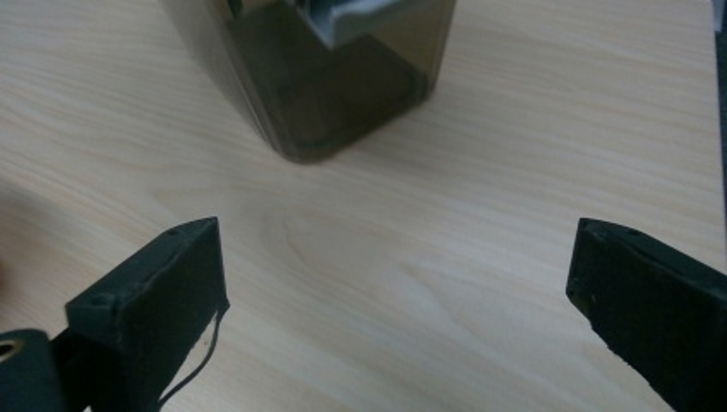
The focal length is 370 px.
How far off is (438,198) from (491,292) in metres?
0.06

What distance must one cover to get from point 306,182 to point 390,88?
7.4cm

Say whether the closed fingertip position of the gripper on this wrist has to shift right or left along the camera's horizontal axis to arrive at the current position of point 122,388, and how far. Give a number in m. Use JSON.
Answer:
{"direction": "left", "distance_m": 0.047}

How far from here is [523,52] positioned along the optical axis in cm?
28.2

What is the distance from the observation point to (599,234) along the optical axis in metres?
0.08

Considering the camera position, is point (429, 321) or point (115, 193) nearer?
point (429, 321)

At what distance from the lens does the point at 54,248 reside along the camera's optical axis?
21.1cm

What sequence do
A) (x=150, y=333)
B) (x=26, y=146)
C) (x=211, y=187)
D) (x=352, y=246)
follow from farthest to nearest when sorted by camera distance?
(x=26, y=146)
(x=211, y=187)
(x=352, y=246)
(x=150, y=333)

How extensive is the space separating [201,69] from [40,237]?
0.16 meters

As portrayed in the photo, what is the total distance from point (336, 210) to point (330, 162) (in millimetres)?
36

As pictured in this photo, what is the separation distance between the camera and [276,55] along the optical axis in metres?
0.16

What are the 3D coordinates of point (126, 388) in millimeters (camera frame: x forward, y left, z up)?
(59, 38, -29)

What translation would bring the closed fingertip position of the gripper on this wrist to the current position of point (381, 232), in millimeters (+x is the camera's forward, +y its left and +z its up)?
(91, -1, -8)

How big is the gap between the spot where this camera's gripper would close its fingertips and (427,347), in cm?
8.3

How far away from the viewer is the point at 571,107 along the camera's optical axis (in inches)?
9.70

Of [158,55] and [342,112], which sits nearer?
[342,112]

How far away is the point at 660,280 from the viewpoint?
0.217 feet

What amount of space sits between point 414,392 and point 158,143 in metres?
0.22

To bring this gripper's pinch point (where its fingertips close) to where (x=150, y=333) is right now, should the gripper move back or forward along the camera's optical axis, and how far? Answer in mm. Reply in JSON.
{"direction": "back", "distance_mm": 49}

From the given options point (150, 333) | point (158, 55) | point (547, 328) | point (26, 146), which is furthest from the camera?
point (158, 55)

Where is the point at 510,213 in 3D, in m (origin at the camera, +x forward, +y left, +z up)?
(0.204, -0.081, -0.004)

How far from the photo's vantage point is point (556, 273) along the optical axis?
18.4 cm

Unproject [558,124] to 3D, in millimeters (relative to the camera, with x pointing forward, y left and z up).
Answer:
(239, -126, 52)

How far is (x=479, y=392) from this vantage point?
15.7cm

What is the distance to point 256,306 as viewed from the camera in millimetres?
184

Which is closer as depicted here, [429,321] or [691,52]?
[429,321]

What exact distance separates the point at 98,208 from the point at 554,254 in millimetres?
261
